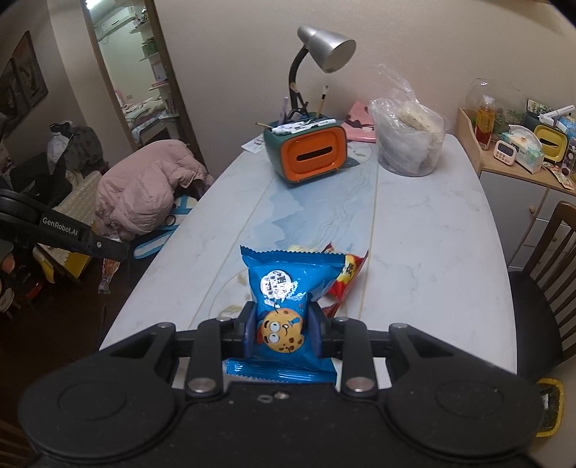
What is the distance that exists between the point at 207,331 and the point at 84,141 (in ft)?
7.073

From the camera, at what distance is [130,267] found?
3.422 feet

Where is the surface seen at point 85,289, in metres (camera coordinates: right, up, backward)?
(-1.437, -0.317, -1.539)

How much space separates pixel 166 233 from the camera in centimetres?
112.8

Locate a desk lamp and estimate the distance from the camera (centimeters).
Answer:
[324, 50], 59.8 centimeters

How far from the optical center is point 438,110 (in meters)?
0.825

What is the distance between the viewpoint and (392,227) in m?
0.556

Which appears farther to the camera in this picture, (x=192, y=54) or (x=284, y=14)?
(x=192, y=54)

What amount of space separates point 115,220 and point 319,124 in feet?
3.226

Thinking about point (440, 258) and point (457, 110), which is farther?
point (457, 110)

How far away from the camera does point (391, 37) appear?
69.0 cm

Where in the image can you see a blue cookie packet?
(284, 298)

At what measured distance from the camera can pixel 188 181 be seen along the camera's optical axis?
1149mm

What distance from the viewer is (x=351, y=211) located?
24.00 inches

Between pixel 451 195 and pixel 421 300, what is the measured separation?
13.63 inches

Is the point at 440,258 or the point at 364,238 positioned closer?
the point at 440,258

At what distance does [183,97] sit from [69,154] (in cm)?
111.1

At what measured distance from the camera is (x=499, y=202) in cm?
65.9

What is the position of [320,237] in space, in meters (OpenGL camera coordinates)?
(0.080, 0.017, -0.567)
